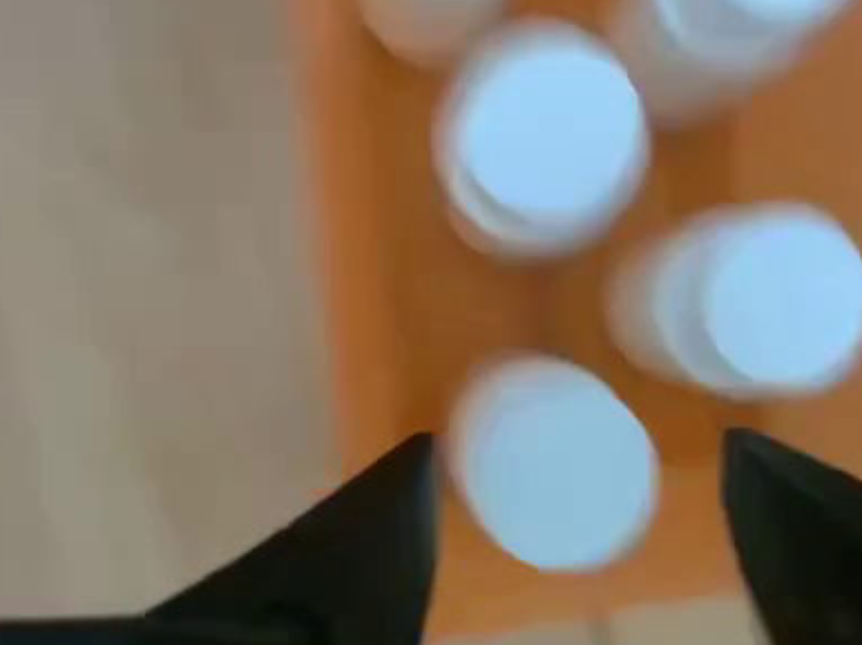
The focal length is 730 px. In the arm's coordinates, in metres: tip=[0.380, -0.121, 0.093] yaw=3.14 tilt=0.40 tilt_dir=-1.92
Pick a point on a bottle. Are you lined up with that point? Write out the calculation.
Bottle: pixel (539, 130)
Spot straight below the gripper: (550, 437)
Gap right in the picture ~ -0.003 m
Gap up in the picture ~ 0.054 m
Picture right, in the arm's axes = (cos(yaw), sin(yaw)) = (cos(3.14), sin(3.14)) = (-1.000, 0.002)
Picture up, in the arm's axes = (-sin(yaw), cos(yaw)) = (-0.002, -1.000)
Move = gap right * picture right + gap up * picture up = -0.003 * (-1.000, 0.002) + 0.054 * (-0.002, -1.000) = (0.003, -0.054) m
Goal = tip + move = (0.380, -0.121) + (0.003, -0.054) = (0.383, -0.175) m
Length of the move = sqrt(0.003**2 + (-0.054)**2) = 0.054 m
Lined up (within 0.02 m)? 0.054 >= 0.02, so no
